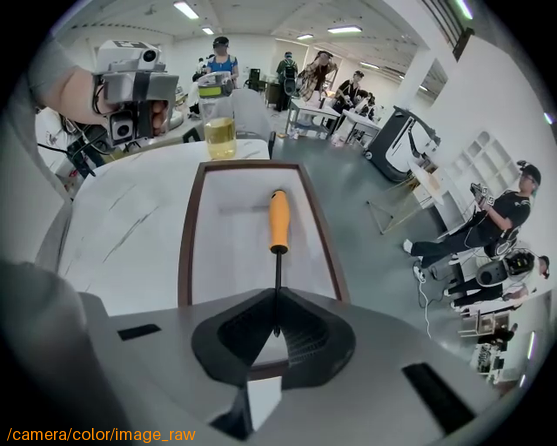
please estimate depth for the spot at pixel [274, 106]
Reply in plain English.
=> That's 3.02m.
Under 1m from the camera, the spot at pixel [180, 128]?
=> No
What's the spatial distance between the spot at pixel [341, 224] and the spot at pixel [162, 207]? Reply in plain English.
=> Somewhere around 1.27m.
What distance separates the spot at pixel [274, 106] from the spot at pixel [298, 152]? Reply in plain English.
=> It comes to 2.81m.
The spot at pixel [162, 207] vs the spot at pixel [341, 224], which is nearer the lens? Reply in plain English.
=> The spot at pixel [162, 207], by the look of it.
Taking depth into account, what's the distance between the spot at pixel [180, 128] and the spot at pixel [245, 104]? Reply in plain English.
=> Roughly 2.83m.
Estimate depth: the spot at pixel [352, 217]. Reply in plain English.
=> Looks like 1.24m.
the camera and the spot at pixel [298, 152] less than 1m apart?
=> No
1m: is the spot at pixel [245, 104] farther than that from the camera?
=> No
